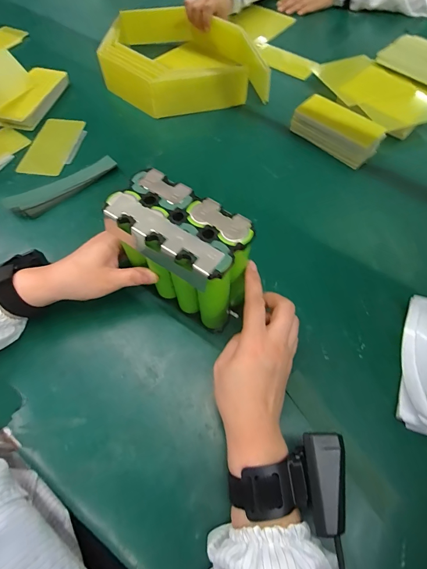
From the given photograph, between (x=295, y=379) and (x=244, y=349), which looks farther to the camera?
(x=295, y=379)

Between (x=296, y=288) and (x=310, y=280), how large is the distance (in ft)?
0.08

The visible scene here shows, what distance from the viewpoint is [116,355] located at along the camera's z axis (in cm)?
39.3

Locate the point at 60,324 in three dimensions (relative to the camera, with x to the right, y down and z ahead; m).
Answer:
(-0.181, 0.047, 0.406)

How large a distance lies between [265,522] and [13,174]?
57.7 centimetres

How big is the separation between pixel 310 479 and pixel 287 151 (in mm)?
494

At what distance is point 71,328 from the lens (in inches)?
15.97

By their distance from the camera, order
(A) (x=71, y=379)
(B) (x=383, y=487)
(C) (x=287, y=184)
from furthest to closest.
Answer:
(C) (x=287, y=184) → (A) (x=71, y=379) → (B) (x=383, y=487)

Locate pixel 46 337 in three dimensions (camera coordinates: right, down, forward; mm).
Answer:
(-194, 60, 398)

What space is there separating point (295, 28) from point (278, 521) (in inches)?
38.88

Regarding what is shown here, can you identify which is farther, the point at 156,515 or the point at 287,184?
the point at 287,184

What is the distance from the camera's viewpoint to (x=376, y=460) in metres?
0.33

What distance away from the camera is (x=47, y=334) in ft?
1.31

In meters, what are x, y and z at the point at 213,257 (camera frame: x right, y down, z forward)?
(0.001, -0.024, 0.283)

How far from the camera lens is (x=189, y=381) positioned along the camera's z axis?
37.5cm

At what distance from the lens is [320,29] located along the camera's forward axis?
78.3 cm

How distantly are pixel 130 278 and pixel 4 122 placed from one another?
1.468 ft

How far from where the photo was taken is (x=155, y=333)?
0.40m

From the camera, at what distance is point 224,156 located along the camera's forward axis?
57.1 centimetres

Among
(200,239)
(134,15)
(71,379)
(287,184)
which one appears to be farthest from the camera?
(134,15)

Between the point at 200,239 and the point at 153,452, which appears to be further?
the point at 153,452

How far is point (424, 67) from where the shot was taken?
1.950 feet

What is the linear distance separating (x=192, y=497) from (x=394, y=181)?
52.3cm
